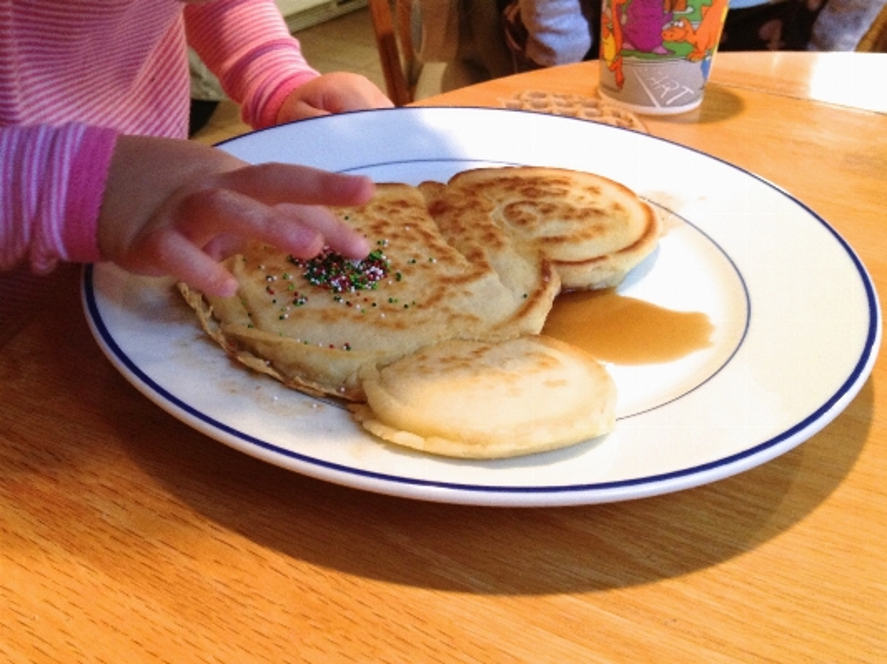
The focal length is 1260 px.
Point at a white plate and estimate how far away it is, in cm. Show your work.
Location: (663, 408)
Edge pixels: (97, 328), (876, 315)
Apparent span = sqrt((876 - 97)**2 + (328 - 315)**2) = 779 px
True span ~ 25.6 cm
Distance from the camera = focal length * true span / apparent span = 1260 * 25.6 / 779 = 41.4 cm
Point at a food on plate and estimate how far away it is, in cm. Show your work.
Location: (430, 277)
Edge pixels: (217, 340), (649, 210)
Apparent span = sqrt((649 - 217)**2 + (340 - 210)**2) = 451 px
True span ~ 16.0 cm
Distance from the camera = focal length * true span / apparent span = 1260 * 16.0 / 451 = 44.7 cm
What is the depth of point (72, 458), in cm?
38.2
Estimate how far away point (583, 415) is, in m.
0.371
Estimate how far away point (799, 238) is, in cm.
46.8
